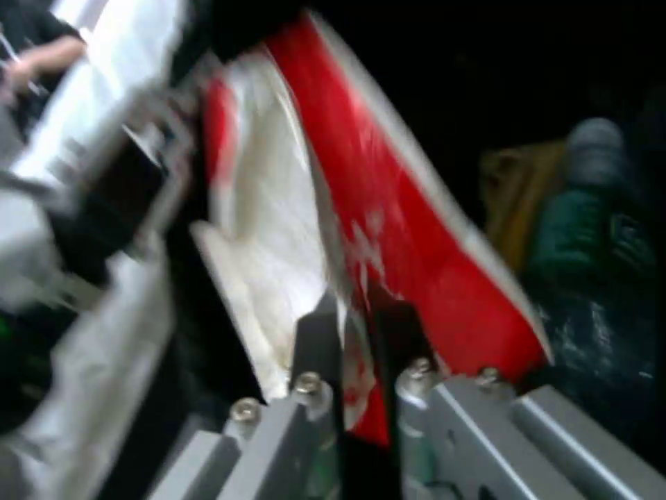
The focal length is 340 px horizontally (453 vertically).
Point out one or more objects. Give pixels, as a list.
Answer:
- green-labelled bottle (596, 229)

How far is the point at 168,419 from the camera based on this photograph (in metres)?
0.59

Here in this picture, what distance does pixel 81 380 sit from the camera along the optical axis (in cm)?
48.3

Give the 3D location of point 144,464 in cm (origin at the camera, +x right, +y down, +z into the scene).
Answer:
(-32.6, 28.6, 58.5)

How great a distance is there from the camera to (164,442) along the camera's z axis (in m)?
0.60

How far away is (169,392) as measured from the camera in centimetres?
57.6

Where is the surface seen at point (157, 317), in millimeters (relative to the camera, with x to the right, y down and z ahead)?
(-272, 85, 526)

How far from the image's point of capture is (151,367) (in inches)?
21.35

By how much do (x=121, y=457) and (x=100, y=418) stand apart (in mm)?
81

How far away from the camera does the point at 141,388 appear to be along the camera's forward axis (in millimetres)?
540

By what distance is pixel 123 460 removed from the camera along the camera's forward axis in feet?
1.82

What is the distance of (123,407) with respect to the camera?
1.726 feet

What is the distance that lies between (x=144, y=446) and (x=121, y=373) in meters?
0.12
